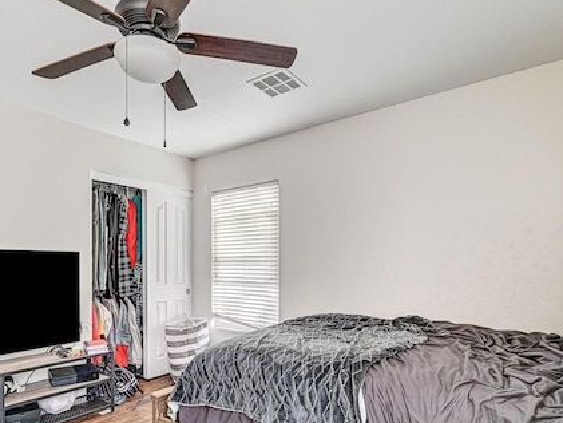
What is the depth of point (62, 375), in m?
3.057
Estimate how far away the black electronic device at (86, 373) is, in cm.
321.7
